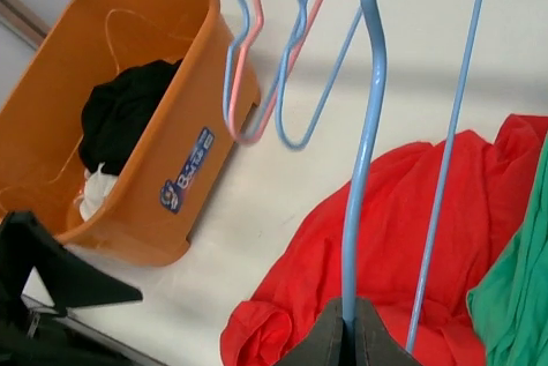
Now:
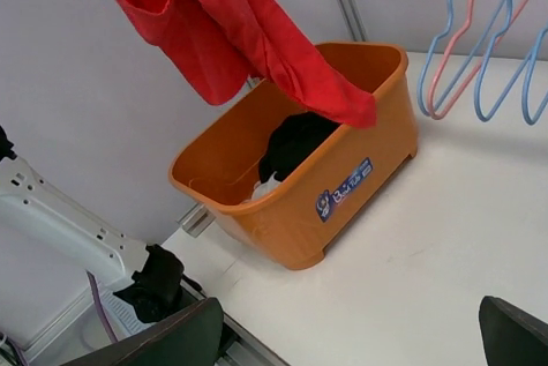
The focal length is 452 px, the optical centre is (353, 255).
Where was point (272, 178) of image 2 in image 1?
[100, 171]
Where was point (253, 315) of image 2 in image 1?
[132, 327]
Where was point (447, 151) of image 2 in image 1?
[293, 91]
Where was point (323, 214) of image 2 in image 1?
[172, 206]
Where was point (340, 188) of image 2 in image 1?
[184, 172]
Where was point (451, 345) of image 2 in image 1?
hidden
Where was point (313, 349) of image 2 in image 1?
[206, 351]
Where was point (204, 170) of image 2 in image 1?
[12, 174]
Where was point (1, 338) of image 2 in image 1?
out of view
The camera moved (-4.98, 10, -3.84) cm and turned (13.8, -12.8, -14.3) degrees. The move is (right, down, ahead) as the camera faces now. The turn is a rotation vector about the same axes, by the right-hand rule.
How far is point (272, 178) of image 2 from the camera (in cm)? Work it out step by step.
In image 1: (100, 171)
Lens distortion: small
With the camera's turn undone = (100, 171) rotated by (-13.8, 12.8, 14.3) degrees = (236, 241)
Parallax in y = 241 - 178 = 63 px
Pixels from centre = 241 - 255 = -14 px
Depth = (focal length * move down - pixels from centre * move ahead) / parallax = (452 * 10 - (-14) * (-3.84)) / 63 = (4520 - 53.76) / 63 = 4466.24 / 63 = 70.9 cm
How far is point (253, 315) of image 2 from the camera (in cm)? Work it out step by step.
In image 1: (132, 327)
Lens distortion: small
With the camera's turn undone = (132, 327) rotated by (-13.8, 12.8, 14.3) degrees = (214, 389)
Parallax in y = 389 - 315 = 74 px
Pixels from centre = 389 - 255 = 134 px
Depth = (focal length * move down - pixels from centre * move ahead) / parallax = (452 * 10 - 134 * (-3.84)) / 74 = (4520 - (-514.56)) / 74 = 5034.56 / 74 = 68.0 cm
